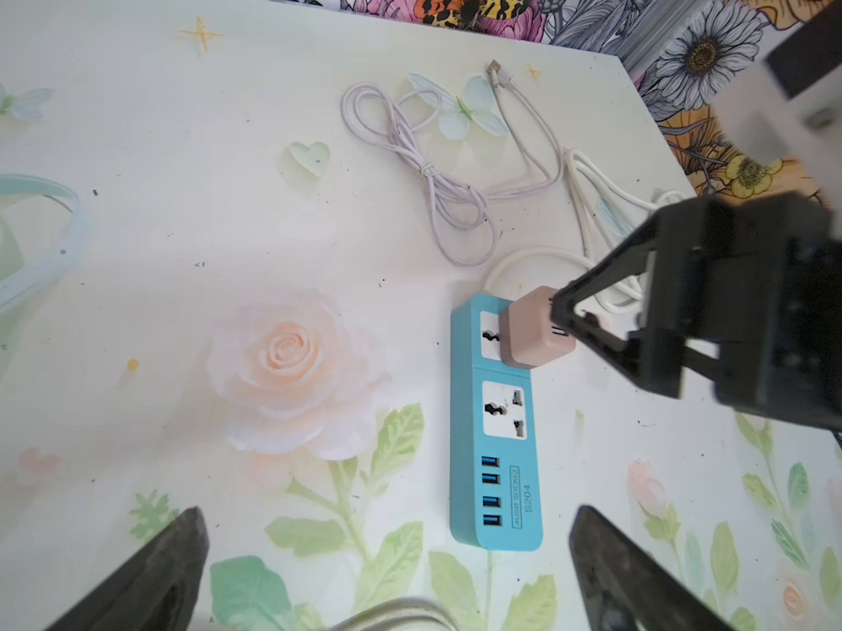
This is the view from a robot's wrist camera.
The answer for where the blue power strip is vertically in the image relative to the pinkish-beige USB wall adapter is down.
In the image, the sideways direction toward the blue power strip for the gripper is right.
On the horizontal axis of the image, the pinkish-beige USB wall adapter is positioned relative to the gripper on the right.
